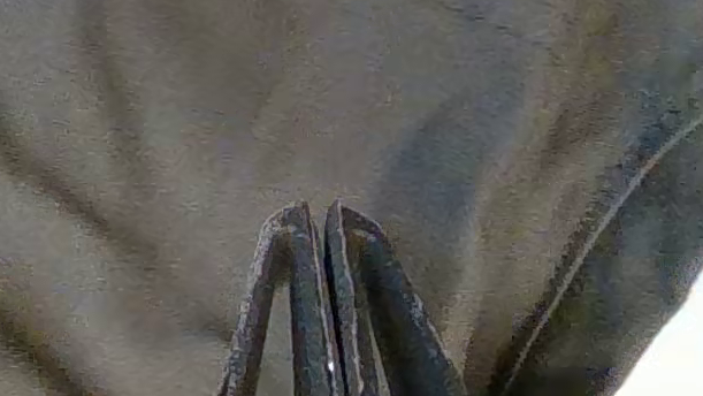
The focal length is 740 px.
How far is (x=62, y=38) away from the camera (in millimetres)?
132

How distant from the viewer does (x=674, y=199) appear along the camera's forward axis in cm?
16.1

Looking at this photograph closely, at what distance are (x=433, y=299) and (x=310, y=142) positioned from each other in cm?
4.0

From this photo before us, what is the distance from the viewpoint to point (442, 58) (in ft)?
0.478

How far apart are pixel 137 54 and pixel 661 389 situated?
5.31 inches

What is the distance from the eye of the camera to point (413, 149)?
0.483 feet

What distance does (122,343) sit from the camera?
0.470ft

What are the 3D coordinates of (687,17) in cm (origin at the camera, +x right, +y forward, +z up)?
(6.5, 15.6, 3.5)

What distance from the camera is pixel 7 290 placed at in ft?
0.452

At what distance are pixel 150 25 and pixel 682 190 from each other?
0.365 ft

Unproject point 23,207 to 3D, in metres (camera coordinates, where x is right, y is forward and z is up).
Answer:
(-0.062, 0.134, -0.002)

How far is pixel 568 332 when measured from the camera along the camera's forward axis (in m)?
0.167

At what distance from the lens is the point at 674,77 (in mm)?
157

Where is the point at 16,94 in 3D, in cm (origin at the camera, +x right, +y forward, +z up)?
(-6.3, 13.2, 1.9)

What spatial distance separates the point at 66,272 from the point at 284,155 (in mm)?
48

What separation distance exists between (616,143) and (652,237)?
0.070 ft

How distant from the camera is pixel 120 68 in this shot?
0.136 metres

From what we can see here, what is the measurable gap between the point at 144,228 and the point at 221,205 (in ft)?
0.052
